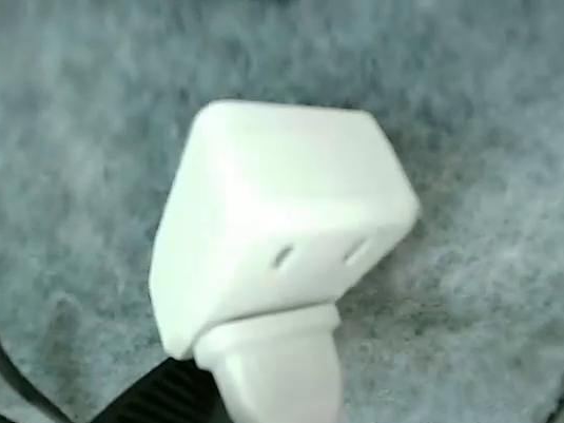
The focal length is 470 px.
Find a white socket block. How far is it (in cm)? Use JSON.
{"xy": [291, 197], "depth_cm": 7.1}
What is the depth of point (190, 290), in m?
0.082
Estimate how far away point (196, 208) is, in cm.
7.6
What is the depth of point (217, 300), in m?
0.076
